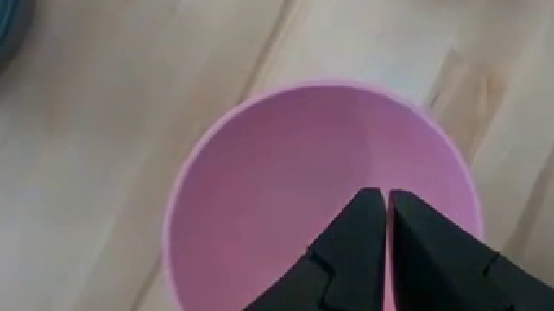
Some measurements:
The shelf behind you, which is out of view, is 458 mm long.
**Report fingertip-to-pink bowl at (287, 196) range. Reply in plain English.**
The distance from the fingertips to the pink bowl at (287, 196) is 205 mm.

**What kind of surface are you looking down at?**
A light wooden surface

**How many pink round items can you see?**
Just one

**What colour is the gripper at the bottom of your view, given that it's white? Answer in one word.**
Black

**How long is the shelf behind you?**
The shelf behind me is 458 mm long.

